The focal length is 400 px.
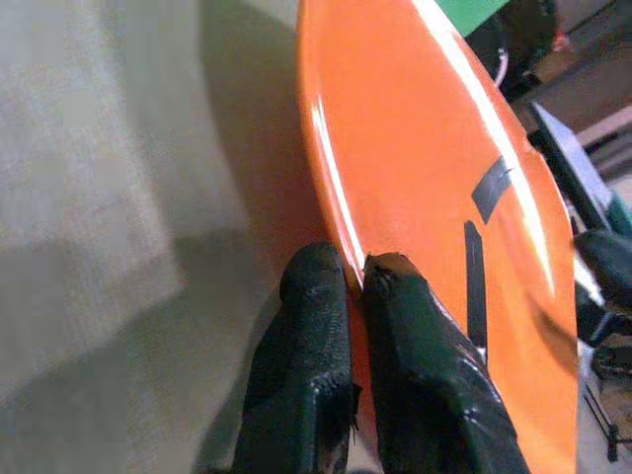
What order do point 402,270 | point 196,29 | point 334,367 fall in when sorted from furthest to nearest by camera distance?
1. point 196,29
2. point 402,270
3. point 334,367

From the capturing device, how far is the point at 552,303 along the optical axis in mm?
206

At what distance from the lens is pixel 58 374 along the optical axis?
0.235 ft

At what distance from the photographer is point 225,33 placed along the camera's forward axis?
14.8 cm

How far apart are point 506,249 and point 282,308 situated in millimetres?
163

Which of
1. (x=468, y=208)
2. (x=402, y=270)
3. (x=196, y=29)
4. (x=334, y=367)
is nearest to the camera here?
(x=334, y=367)

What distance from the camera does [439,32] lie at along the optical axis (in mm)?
207

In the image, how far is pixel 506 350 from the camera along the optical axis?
0.167m

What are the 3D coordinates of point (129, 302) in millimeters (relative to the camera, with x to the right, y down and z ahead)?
(-40, 14, 84)

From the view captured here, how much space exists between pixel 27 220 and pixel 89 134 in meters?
0.026

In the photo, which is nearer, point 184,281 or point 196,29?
point 184,281

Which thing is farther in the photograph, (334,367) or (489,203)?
(489,203)

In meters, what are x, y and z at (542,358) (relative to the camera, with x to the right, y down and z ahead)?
(0.101, 0.055, 0.180)

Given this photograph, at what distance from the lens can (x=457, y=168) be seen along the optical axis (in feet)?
0.625

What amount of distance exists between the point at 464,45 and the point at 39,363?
239 millimetres

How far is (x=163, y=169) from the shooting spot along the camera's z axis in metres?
0.103

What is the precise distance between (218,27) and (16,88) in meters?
0.081

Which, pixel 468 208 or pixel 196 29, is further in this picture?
pixel 468 208

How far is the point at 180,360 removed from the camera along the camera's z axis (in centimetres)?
8.6

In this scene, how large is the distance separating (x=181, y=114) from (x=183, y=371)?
2.83 inches

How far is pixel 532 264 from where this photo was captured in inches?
8.22

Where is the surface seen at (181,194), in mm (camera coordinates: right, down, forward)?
(-35, -11, 103)
